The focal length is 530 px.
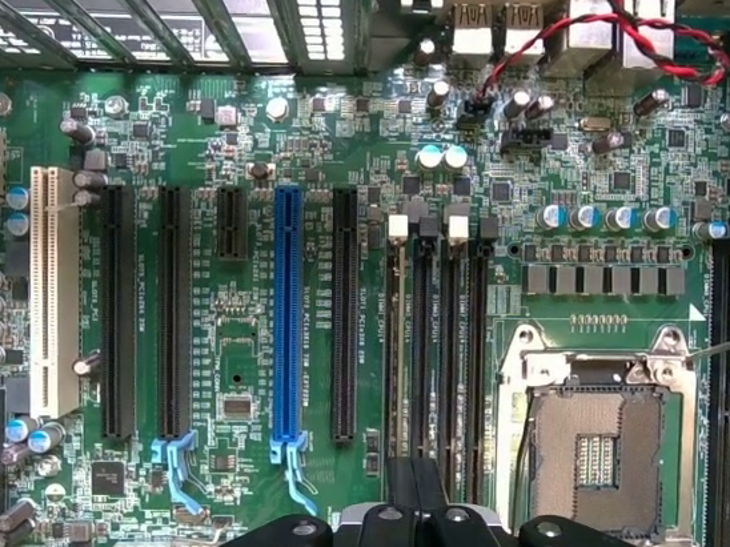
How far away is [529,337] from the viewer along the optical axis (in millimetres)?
196

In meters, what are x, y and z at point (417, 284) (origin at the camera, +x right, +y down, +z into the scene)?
(0.019, 0.004, 0.192)

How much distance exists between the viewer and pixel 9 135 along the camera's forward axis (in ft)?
0.63

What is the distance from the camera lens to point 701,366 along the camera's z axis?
197mm

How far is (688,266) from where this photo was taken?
0.20 meters

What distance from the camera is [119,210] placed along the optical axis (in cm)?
18.4

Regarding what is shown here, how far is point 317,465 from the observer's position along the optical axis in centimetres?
19.6

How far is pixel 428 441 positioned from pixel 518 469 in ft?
0.12

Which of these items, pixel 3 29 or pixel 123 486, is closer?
pixel 3 29

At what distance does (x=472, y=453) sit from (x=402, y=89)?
0.14 metres

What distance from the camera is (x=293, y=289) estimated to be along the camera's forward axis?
18.5 centimetres

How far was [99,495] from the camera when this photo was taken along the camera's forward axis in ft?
0.64

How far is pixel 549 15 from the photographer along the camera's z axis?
0.592 feet

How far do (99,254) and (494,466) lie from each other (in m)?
0.17

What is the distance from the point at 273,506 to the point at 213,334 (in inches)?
2.68

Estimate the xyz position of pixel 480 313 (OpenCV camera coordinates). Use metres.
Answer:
(0.043, 0.015, 0.193)

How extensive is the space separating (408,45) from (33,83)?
13.8 centimetres

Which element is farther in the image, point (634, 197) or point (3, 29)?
point (634, 197)

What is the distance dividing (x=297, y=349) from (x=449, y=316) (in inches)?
2.24

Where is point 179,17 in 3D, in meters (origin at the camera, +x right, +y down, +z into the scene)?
(-0.058, -0.080, 0.165)
